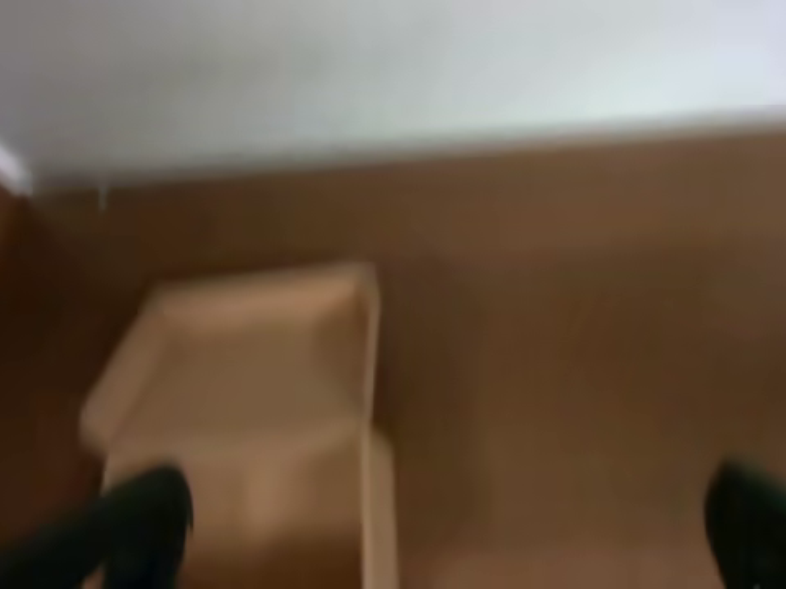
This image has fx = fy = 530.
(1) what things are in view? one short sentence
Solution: A light tan open box-like object on a brown surface, a pale area behind it, and two dark gripper fingers.
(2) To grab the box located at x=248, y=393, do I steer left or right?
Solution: left
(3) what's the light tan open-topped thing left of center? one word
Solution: Box
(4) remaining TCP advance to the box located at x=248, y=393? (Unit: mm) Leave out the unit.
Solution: 287
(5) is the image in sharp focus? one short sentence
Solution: No, the whole image is blurry.
